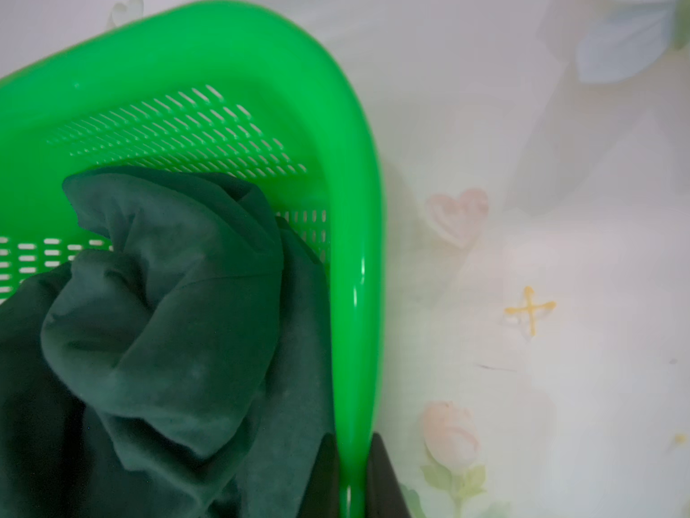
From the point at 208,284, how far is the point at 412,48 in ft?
0.578

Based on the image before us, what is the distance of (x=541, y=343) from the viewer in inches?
6.81

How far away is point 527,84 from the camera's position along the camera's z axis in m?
0.172

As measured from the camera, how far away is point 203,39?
0.277ft

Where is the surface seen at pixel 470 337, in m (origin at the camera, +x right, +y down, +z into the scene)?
(0.078, 0.046, 0.185)

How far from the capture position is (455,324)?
187mm

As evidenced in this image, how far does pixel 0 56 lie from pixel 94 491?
0.384 m

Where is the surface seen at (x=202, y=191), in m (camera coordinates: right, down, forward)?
(-0.067, -0.029, 0.144)

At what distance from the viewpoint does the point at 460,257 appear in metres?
0.185

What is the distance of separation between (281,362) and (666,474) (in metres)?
0.216

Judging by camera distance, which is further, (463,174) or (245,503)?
(463,174)

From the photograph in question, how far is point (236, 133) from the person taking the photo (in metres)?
0.130

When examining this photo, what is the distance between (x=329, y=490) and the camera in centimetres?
6.7

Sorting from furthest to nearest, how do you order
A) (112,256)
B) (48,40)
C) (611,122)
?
(48,40) > (611,122) > (112,256)

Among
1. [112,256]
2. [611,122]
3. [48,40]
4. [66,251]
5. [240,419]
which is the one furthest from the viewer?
[48,40]

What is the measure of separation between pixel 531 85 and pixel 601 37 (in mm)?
37

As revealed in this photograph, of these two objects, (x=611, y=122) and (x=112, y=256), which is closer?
(x=112, y=256)

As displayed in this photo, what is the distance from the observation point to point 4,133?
137mm

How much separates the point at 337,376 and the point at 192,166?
0.134 m

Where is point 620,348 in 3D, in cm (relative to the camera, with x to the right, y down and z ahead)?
(15.2, 4.6, 16.1)

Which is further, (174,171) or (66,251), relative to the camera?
(66,251)

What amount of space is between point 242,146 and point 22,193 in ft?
0.454

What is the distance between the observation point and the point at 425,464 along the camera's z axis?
0.196m
